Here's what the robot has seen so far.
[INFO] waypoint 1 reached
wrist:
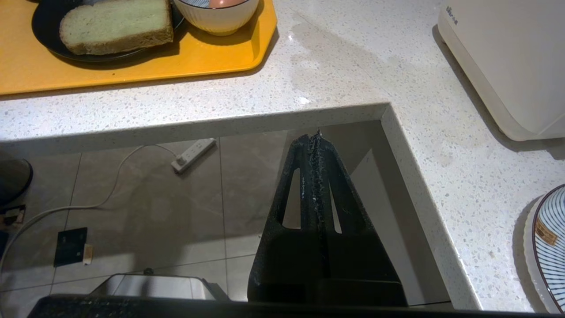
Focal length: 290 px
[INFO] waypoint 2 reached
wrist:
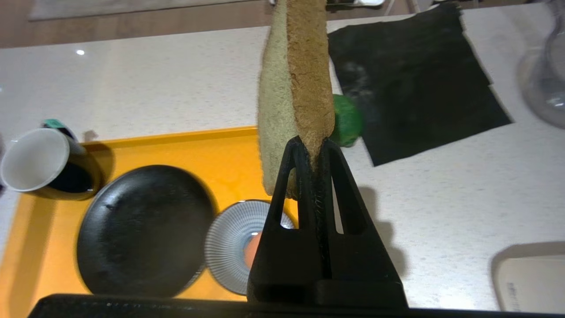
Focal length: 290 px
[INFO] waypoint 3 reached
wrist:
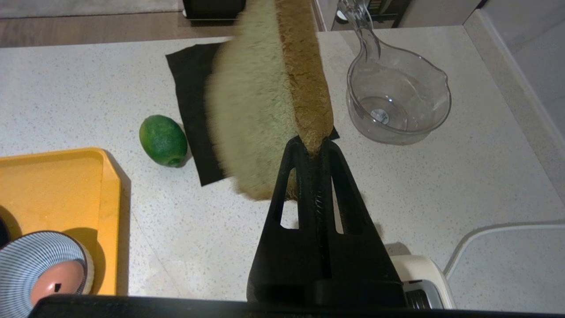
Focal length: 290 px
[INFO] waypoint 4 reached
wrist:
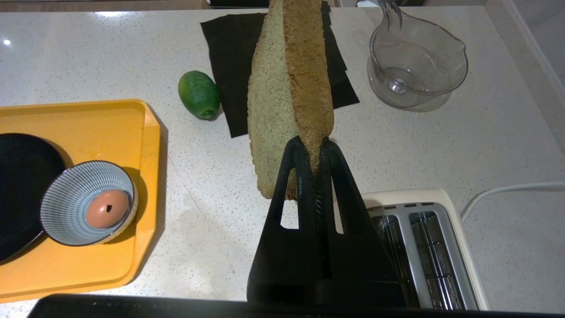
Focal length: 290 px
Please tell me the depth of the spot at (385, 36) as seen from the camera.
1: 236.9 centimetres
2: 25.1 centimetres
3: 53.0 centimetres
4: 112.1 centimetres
3
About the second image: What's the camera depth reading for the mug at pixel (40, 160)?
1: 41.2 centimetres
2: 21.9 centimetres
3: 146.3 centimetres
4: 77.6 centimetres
1
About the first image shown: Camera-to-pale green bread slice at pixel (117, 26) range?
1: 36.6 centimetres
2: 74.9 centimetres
1
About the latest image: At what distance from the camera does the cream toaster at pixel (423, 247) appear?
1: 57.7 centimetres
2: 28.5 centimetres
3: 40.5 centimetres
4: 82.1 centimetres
2
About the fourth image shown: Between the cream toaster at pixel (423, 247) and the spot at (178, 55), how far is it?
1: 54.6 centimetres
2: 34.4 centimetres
1
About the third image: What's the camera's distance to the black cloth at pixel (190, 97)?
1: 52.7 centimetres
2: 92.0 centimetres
1
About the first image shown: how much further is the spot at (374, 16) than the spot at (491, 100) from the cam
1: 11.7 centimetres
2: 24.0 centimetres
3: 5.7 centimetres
1
